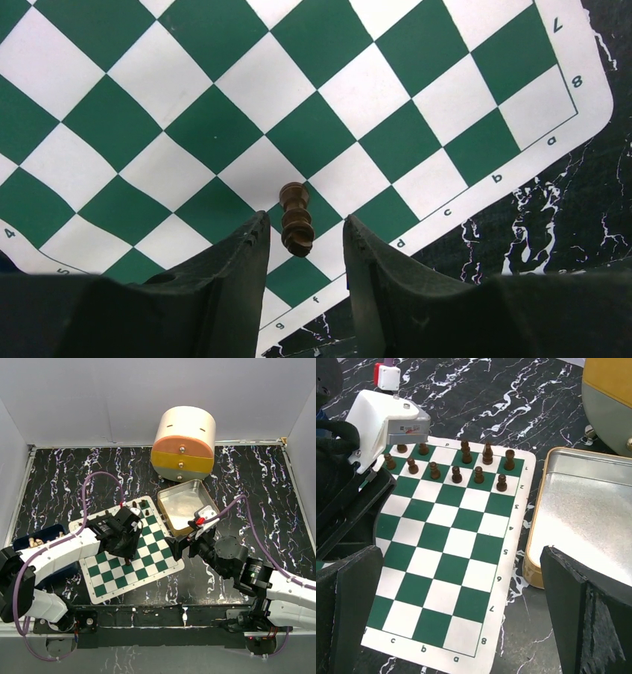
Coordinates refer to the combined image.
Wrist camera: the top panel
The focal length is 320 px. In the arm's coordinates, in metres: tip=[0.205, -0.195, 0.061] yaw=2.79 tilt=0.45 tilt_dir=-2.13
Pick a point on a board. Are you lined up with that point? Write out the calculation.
Board: pixel (217, 134)
Going straight down, the gripper lands at: (302, 205)
Gap right in the picture: about -0.044 m
Gap up in the picture: about 0.029 m
Picture right, in the arm's axes = (cos(yaw), sin(yaw)) = (cos(2.79), sin(2.79)) = (-0.939, 0.344)
Picture up, in the arm's axes = (-sin(yaw), cos(yaw)) = (-0.344, -0.939)
Move = gap right * picture right + gap up * picture up = -0.044 * (-0.939, 0.344) + 0.029 * (-0.344, -0.939) = (0.031, -0.042) m
New position = tip + move = (0.205, -0.195) + (0.031, -0.042) = (0.236, -0.237) m
Distance to move = sqrt(0.031^2 + (-0.042)^2) = 0.052 m
Lined up (within 0.02 m)? 0.052 >= 0.02, so no
